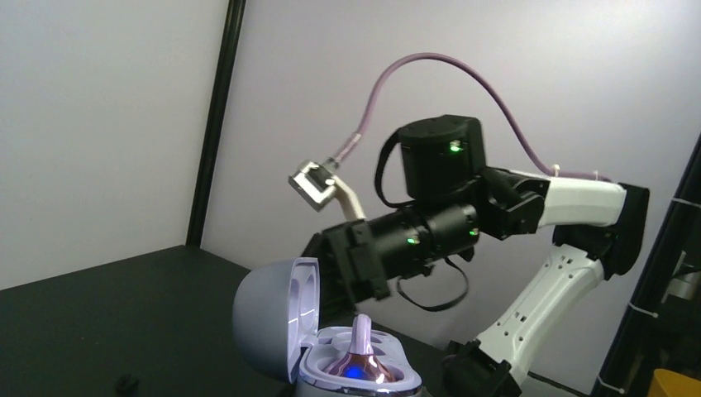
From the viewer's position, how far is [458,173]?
294 mm

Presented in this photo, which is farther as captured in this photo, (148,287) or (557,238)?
(148,287)

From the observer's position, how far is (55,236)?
65.5 cm

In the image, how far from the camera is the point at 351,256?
271 millimetres

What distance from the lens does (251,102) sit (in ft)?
2.931

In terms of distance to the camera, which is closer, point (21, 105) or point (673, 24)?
point (21, 105)

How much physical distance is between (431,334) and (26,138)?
832 mm

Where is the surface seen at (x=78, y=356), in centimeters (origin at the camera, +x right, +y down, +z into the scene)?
(-37.7, 21.2, 48.9)

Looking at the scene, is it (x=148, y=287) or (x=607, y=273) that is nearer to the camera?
(x=607, y=273)

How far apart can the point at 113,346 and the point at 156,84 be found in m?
0.519

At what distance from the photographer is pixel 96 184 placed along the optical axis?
2.290 feet

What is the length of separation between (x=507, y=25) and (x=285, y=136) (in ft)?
1.725

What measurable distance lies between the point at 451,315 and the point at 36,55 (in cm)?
87.6

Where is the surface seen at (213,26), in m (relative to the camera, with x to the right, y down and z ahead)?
(-0.333, -0.415, 0.850)

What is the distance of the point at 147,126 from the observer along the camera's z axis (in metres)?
0.766

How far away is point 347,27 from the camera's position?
79.3 cm

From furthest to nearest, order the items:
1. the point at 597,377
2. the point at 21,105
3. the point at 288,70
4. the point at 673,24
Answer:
1. the point at 288,70
2. the point at 597,377
3. the point at 673,24
4. the point at 21,105

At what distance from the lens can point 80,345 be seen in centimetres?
50.7

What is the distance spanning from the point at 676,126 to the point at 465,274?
45.0 centimetres

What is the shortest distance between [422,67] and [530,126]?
24.5 centimetres

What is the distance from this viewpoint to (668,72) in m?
0.610

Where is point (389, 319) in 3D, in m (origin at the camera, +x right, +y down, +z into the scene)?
(0.083, 0.270, 0.821)

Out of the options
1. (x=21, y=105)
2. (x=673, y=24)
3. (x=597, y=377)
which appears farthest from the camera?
(x=597, y=377)
